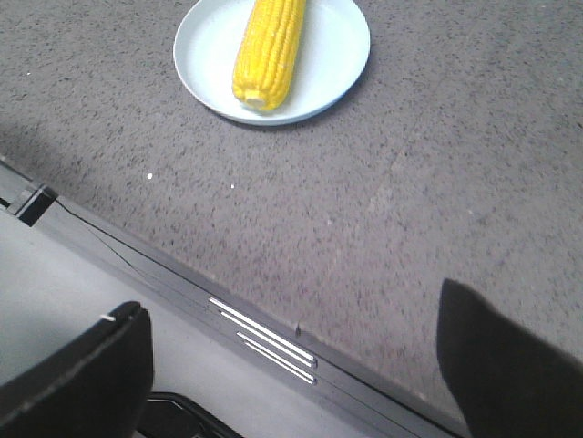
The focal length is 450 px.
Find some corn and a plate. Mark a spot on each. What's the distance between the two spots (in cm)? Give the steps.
Corn: at (268, 50), depth ≈ 38.3 cm
Plate: at (334, 46), depth ≈ 44.0 cm
Difference in the image plane ≈ 6.7 cm
Depth difference = 44.0 - 38.3 = 5.7 cm
Distance = √(difference in the image plane² + depth difference²) = √(6.7² + 5.7²) = 8.8 cm
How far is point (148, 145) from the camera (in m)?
0.41
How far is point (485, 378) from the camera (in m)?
0.09
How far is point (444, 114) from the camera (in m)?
0.41
